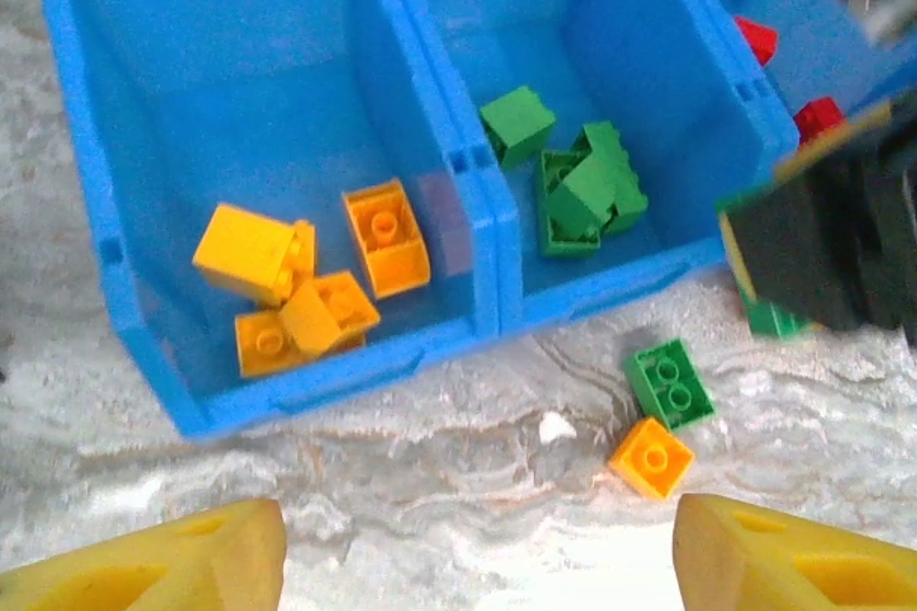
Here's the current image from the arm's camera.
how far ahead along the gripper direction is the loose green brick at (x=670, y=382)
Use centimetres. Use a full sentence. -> Along the gripper's pointing direction, the loose green brick at (x=670, y=382) lies ahead of the fingertips by 21.6 cm.
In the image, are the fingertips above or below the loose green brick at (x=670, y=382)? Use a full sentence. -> The fingertips appear below the loose green brick at (x=670, y=382) in the image.
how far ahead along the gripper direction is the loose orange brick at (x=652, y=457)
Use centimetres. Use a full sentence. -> Along the gripper's pointing direction, the loose orange brick at (x=652, y=457) lies ahead of the fingertips by 19.0 cm.
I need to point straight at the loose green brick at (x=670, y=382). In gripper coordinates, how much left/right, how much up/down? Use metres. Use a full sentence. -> The sideways and vertical offset from the gripper's axis to the loose green brick at (x=670, y=382) is 0.110 m right and 0.111 m down.
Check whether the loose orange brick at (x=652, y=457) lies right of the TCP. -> yes
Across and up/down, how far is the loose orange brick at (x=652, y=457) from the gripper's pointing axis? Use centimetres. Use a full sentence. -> The alignment correction needed for the loose orange brick at (x=652, y=457) in the end effector's frame is 9.7 cm right and 14.3 cm down.
